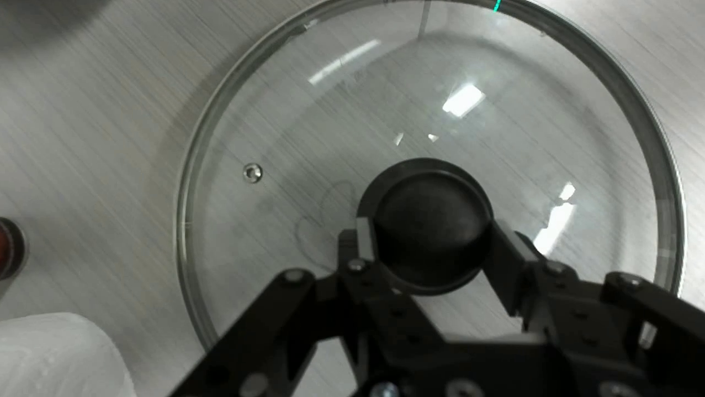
> Any idea how far the spot at x=163, y=124 is from the lid at x=309, y=138?
9.5 cm
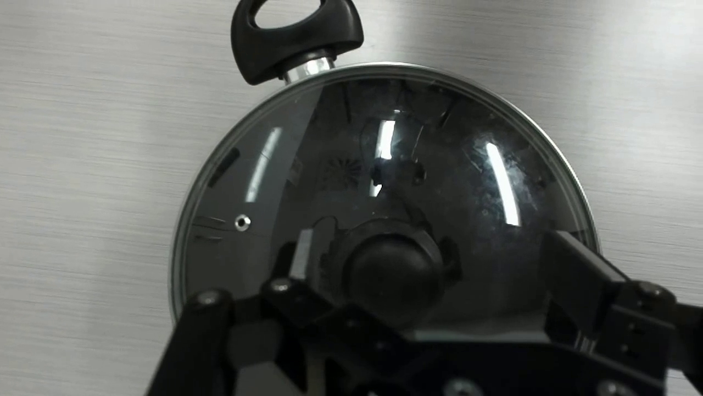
> Any idea how far the knob at x=392, y=275 is from the spot at x=111, y=351?
29.4 cm
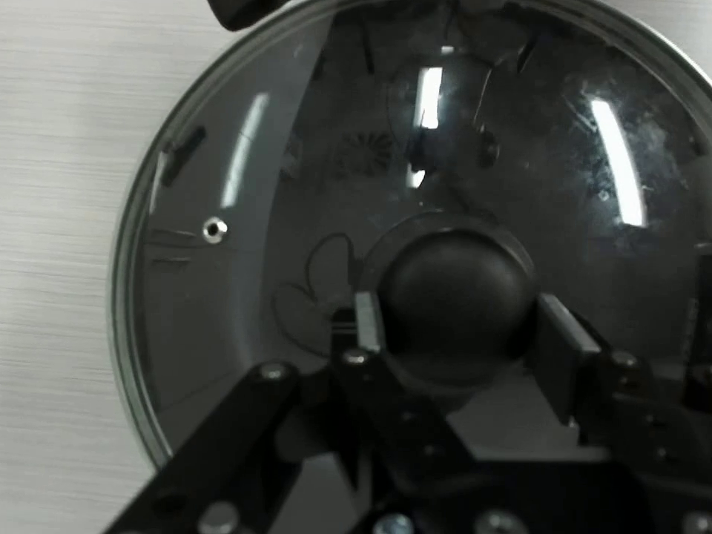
> Any idea how far the lid at x=543, y=170 is from the spot at x=167, y=317?
16.4 cm
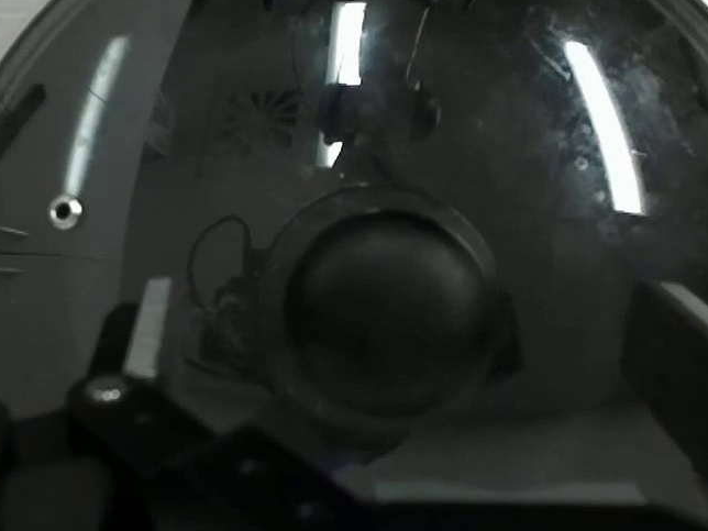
> Any idea how far the spot at x=427, y=227 is from the knob at x=391, y=309?
1.9 cm
